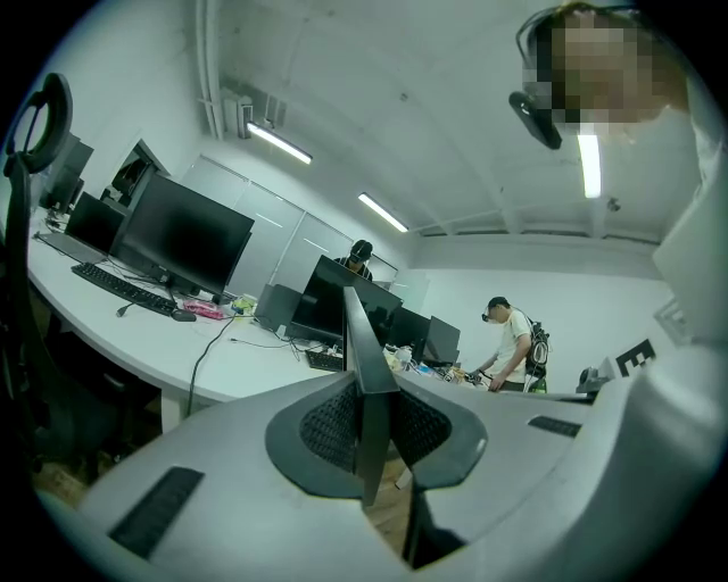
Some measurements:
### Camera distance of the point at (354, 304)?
Looking through the camera, the point at (354, 304) is about 0.166 m away.

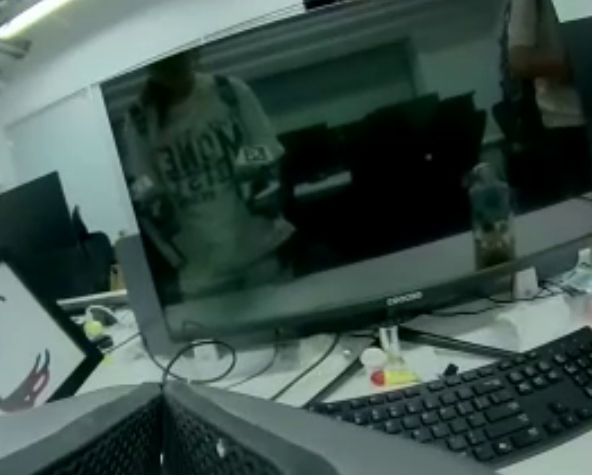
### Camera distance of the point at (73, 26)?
Looking through the camera, the point at (73, 26) is about 2.488 m away.

